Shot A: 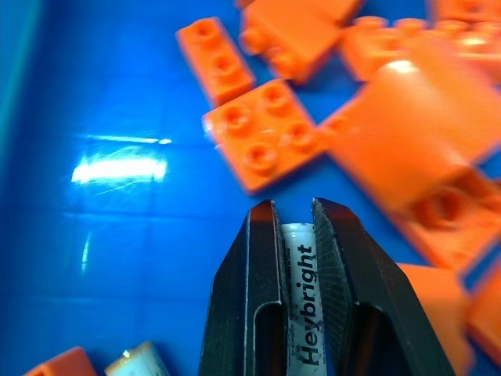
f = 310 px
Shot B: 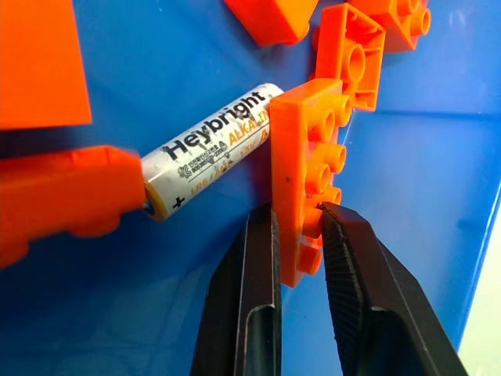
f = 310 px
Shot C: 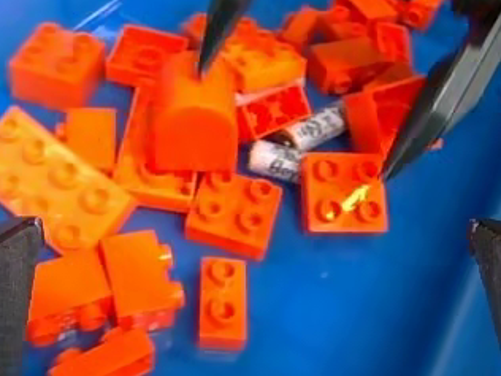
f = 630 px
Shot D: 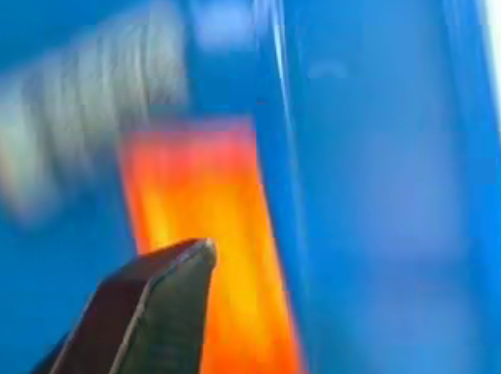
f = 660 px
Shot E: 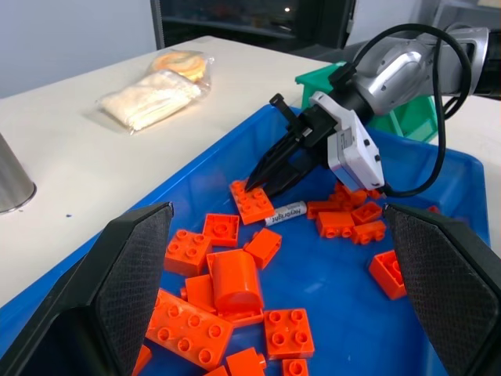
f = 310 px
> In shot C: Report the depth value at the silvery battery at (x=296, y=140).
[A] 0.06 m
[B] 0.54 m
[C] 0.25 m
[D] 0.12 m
C
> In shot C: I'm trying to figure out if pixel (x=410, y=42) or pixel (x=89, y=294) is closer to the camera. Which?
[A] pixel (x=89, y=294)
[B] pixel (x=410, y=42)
A
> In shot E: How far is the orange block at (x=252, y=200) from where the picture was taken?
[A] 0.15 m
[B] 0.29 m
B
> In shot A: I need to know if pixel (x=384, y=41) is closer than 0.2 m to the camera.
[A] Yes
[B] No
A
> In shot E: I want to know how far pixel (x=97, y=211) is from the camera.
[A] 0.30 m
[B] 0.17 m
A
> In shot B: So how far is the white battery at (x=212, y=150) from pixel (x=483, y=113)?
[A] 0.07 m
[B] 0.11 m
B
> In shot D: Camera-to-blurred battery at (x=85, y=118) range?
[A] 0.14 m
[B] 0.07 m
A
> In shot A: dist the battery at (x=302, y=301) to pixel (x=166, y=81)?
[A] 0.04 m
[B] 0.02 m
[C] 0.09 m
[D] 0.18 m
C
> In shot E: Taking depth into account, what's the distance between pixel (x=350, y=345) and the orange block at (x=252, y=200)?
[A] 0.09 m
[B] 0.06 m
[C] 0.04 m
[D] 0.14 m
D
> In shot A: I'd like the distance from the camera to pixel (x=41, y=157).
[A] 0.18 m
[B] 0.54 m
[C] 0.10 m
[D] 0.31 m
C
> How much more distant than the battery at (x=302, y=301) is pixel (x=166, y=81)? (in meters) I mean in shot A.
0.03 m.
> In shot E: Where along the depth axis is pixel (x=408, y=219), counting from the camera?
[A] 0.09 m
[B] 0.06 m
A
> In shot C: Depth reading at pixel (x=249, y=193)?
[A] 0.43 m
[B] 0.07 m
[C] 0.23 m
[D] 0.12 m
C
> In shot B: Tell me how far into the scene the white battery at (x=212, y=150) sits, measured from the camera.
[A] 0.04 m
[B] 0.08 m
B
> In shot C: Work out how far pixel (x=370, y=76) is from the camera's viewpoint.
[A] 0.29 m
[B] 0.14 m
A
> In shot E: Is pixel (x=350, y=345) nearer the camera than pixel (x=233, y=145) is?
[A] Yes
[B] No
A
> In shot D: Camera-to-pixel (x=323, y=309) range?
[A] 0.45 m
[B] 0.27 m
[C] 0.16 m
C
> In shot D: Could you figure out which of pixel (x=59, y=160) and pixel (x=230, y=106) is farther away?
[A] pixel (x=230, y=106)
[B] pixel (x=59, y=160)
A
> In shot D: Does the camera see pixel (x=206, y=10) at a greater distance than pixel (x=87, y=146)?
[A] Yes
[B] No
A
